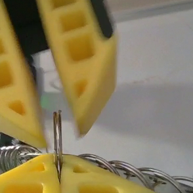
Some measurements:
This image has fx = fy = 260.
Q1. What is the depth separation between the surface at (33, 21) and the surface at (142, 32), the farther of the two? Reply in plain English.
A1. It's 479 mm farther away.

Q2. What is the depth separation between the surface at (95, 142) and the surface at (127, 33), the farther of the two? Reply in plain English.
A2. It's 166 mm farther away.

Q3. What is the depth separation between the surface at (80, 41) and the surface at (175, 147), the farther of the two? Reply in plain English.
A3. It's 343 mm farther away.

